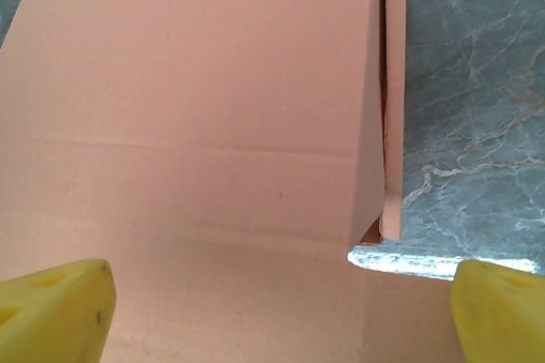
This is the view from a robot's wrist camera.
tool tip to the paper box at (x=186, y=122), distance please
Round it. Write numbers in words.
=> six centimetres
